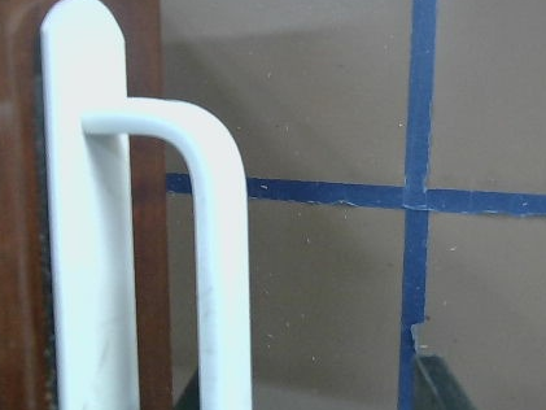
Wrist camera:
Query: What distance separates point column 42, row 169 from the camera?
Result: 13.0 centimetres
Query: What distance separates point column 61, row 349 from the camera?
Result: 13.4 centimetres
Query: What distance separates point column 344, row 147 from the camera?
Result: 26.3 centimetres
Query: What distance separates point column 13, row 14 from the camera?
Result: 12.1 centimetres
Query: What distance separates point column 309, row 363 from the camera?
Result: 28.1 centimetres
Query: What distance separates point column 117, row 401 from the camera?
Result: 14.3 centimetres
